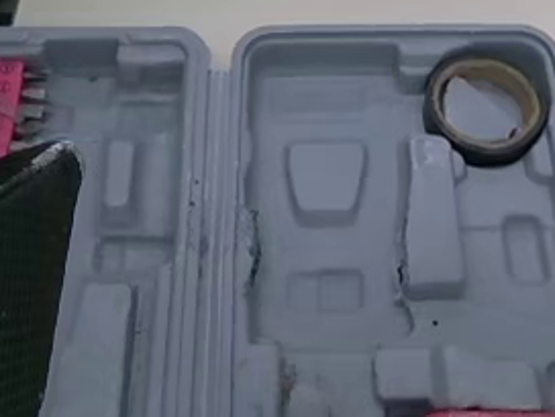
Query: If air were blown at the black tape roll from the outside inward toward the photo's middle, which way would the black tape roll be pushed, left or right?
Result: left
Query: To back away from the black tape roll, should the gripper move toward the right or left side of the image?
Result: left
